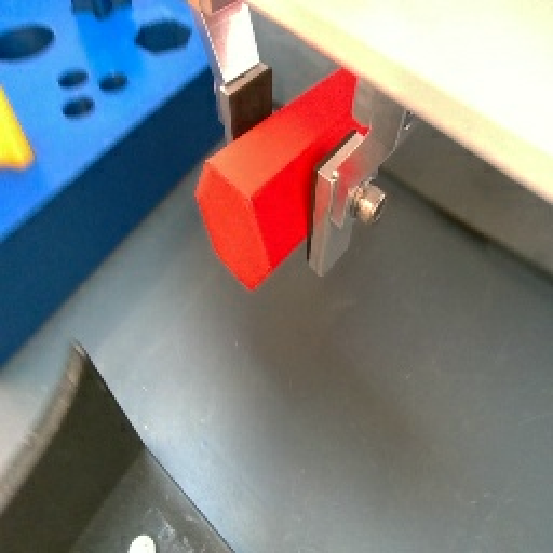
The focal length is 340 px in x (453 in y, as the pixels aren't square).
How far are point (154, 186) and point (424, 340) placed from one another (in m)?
0.184

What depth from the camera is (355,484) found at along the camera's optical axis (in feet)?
0.510

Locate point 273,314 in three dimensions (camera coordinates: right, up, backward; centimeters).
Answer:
(0.2, -1.7, -19.7)

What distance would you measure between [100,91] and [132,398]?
0.143 m

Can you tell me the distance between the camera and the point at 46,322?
0.621 ft

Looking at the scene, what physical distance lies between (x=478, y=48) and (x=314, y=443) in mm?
140

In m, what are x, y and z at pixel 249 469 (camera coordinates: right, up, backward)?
(-0.010, -0.068, -0.157)

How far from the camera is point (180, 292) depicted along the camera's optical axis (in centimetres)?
20.2

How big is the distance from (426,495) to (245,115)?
15.0 cm

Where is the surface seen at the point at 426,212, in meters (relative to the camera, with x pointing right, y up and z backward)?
(0.111, 0.034, -0.239)

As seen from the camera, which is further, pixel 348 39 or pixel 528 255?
pixel 528 255

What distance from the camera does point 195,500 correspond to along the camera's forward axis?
15.0 centimetres

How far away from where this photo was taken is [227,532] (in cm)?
14.5

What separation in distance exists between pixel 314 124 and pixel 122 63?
16.7 centimetres

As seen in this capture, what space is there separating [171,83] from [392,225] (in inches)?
6.39

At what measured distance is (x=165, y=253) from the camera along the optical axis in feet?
0.704

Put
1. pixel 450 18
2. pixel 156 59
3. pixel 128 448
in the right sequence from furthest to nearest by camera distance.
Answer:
pixel 156 59 → pixel 128 448 → pixel 450 18

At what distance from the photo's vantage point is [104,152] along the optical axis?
183 mm

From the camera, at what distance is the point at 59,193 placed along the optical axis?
169mm

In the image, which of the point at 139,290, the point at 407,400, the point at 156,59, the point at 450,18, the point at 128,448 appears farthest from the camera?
the point at 156,59

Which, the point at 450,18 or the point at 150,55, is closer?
the point at 450,18

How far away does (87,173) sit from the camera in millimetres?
178

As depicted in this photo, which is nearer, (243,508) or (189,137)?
(243,508)
